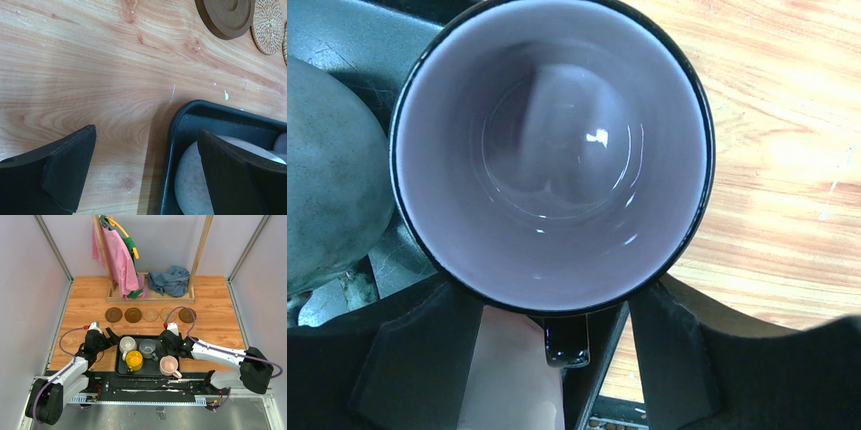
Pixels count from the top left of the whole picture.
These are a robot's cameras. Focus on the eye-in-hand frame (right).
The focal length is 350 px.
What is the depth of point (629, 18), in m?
0.081
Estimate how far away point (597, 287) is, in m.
0.098
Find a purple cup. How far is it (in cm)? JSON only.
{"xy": [552, 152], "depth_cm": 14.4}
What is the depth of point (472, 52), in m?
0.094
